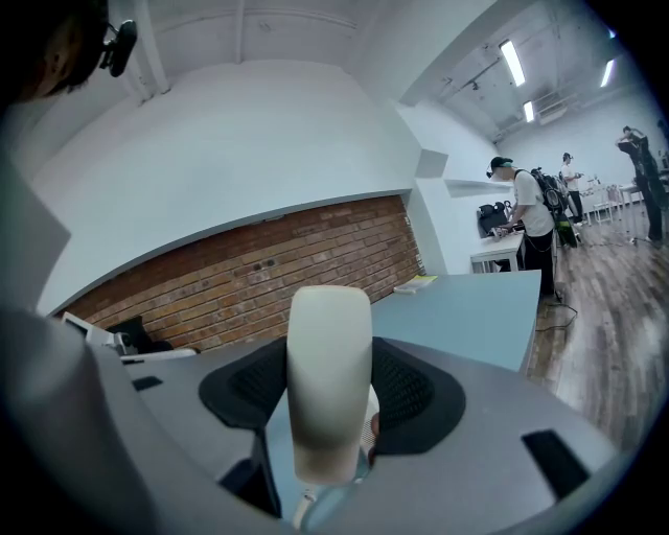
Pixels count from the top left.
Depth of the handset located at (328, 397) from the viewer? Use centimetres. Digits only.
7.6
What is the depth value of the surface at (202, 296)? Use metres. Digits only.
0.671
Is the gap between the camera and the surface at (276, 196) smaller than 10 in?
no
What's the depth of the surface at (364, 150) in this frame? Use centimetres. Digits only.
92.3
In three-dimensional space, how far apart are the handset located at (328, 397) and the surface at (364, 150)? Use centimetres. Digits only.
121.0
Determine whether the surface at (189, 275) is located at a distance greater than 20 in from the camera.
yes
